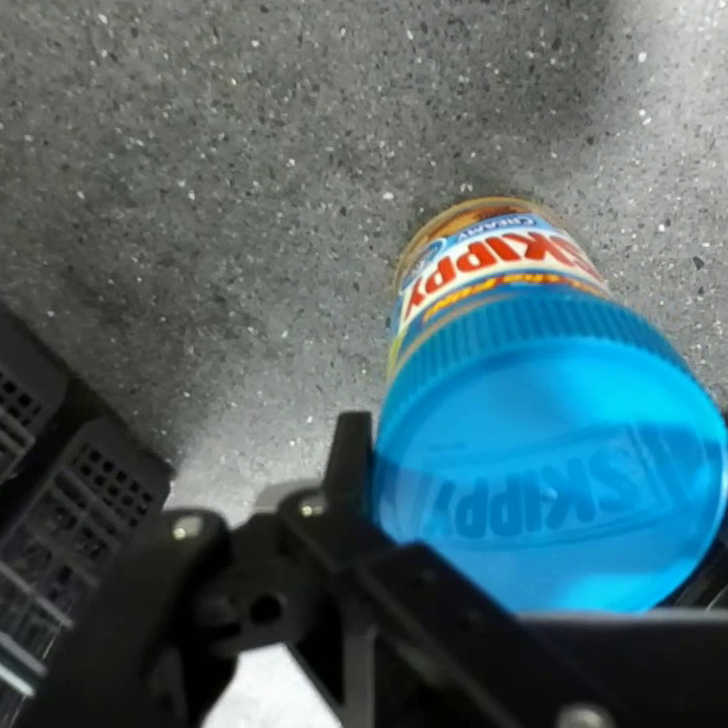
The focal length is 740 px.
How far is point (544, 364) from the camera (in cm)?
14.4
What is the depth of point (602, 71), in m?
0.249
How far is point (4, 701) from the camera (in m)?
0.279
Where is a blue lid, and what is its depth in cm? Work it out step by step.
Pixel: (553, 473)
Edges: (408, 360), (709, 546)
Size in the image = sqrt((709 - 408)^2 + (546 - 360)^2) = 354 px
Real size: about 7.2 cm
Distance from the camera = focal length * real size / size in the image = 740 * 7.2 / 354 = 15.1 cm
